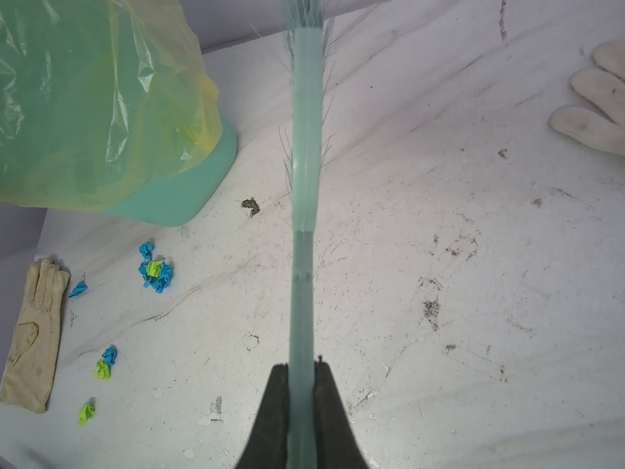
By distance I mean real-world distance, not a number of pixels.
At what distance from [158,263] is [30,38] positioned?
0.29 metres

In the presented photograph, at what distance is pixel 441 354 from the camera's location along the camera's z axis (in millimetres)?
270

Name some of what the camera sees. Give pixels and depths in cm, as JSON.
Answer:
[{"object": "bin", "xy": [171, 203], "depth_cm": 34.5}, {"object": "beige knit glove", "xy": [35, 337], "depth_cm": 46.6}, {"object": "table", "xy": [455, 284], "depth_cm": 27.7}, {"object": "paper scraps", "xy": [154, 272], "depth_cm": 39.2}, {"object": "teal brush", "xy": [305, 162], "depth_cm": 9.1}]

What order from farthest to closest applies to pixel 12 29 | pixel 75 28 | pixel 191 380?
pixel 191 380
pixel 75 28
pixel 12 29

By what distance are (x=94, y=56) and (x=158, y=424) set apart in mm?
409

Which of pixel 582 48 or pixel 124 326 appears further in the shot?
pixel 124 326

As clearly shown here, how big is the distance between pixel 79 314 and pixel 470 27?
715 mm

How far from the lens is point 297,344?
0.09 m

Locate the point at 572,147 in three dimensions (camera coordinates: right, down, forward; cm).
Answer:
(24.9, -7.9, 26.6)

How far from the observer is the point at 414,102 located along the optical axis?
324mm

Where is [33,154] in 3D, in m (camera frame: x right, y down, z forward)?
(-0.215, -0.058, 0.188)

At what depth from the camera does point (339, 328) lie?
0.997 feet

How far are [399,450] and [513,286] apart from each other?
183mm

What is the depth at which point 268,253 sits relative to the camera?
0.35m

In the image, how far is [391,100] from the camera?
334mm

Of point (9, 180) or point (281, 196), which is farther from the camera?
point (281, 196)

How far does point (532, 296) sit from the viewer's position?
0.26 metres

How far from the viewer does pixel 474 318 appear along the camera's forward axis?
0.27 m
